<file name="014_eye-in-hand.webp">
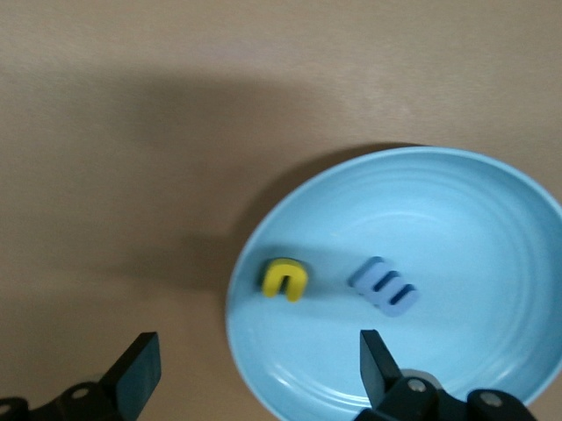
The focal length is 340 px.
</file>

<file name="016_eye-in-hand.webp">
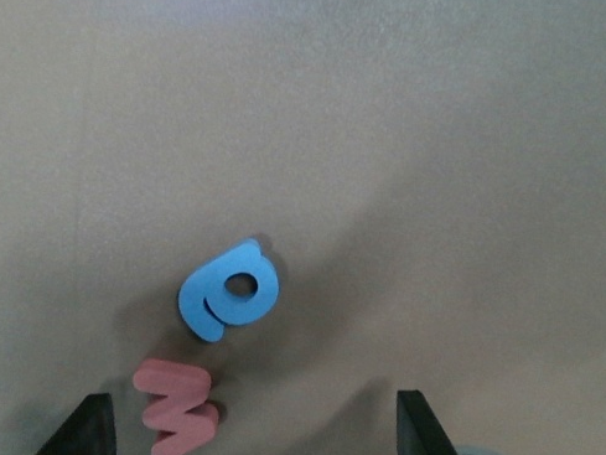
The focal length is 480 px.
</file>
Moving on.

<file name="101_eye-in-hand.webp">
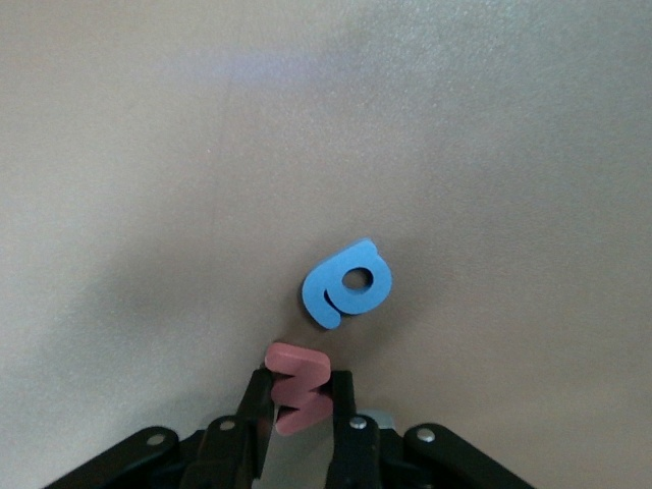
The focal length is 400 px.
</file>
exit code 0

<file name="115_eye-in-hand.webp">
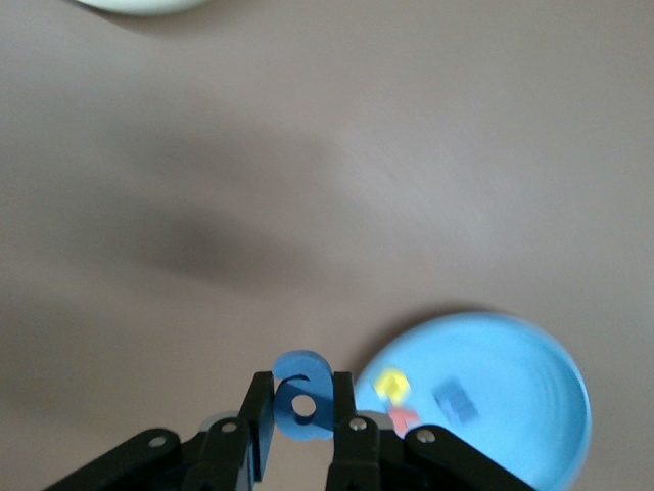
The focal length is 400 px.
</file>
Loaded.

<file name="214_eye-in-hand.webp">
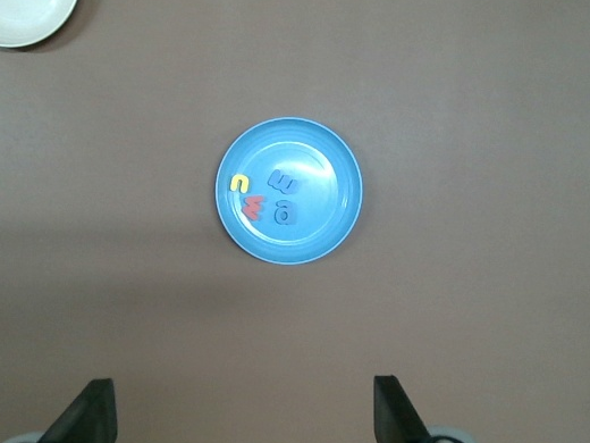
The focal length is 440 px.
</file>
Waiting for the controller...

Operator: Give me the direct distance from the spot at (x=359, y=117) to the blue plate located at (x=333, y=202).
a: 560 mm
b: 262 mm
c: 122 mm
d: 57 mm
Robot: c
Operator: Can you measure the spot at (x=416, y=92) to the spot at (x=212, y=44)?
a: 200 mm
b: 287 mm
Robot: b
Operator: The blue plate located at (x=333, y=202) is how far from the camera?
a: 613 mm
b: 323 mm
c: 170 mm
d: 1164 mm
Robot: a
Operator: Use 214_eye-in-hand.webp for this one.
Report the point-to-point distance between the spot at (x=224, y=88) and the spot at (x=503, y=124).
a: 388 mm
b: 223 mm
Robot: a
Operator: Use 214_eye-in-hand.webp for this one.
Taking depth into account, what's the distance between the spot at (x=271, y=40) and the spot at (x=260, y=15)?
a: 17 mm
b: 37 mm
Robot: b
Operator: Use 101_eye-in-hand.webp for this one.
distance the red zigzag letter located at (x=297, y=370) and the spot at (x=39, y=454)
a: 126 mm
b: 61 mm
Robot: a
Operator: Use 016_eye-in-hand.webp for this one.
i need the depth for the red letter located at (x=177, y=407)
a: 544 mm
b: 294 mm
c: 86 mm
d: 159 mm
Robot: d
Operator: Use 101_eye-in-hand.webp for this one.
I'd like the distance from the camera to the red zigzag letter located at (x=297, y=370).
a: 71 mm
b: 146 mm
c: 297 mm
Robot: b
